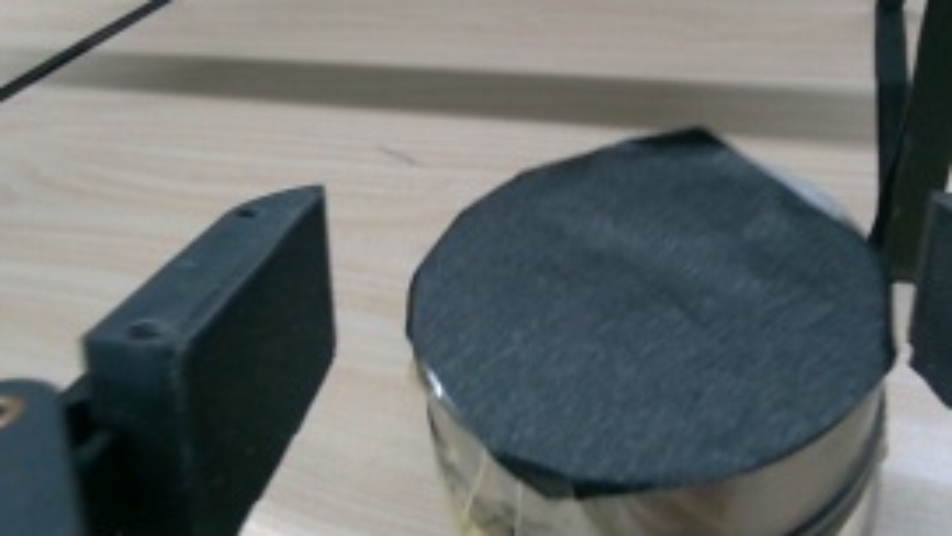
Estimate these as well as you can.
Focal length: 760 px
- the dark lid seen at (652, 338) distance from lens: 8.0 cm.
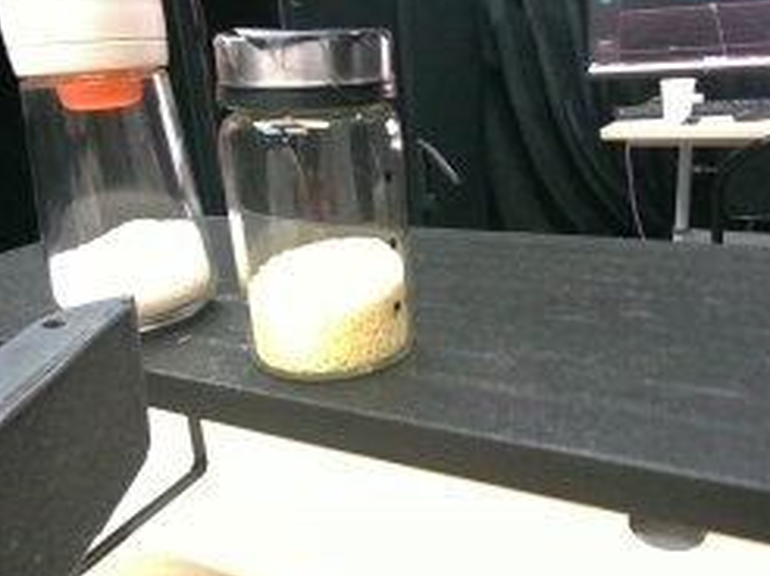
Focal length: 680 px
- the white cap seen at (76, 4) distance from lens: 22.9 cm.
